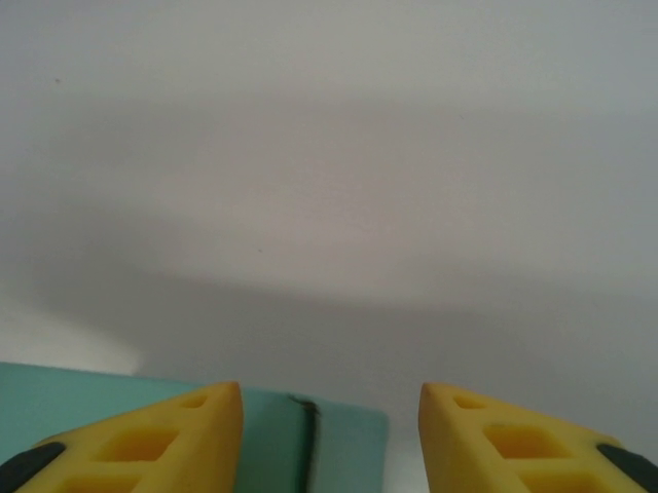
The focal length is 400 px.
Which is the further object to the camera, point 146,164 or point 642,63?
point 146,164

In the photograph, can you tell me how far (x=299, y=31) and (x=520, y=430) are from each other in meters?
0.32

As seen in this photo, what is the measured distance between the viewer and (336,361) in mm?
199

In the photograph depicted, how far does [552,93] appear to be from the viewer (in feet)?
0.73

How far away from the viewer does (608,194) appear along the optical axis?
0.633ft

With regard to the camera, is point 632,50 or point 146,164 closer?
point 632,50

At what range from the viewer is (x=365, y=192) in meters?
0.23

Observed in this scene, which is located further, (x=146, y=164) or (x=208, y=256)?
(x=146, y=164)

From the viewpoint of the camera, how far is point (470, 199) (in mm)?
213

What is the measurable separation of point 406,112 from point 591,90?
0.10 meters

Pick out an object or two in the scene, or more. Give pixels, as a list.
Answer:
- paper box [93,412]

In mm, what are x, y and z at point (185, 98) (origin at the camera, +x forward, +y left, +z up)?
(318, 116, 118)

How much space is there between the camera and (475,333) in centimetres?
18.5

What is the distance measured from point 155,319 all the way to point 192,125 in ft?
0.49

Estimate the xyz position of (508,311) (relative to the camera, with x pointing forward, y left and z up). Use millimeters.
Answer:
(185, -82, -30)

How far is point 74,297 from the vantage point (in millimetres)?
267

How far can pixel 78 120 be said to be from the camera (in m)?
0.35

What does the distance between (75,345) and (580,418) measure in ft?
0.91
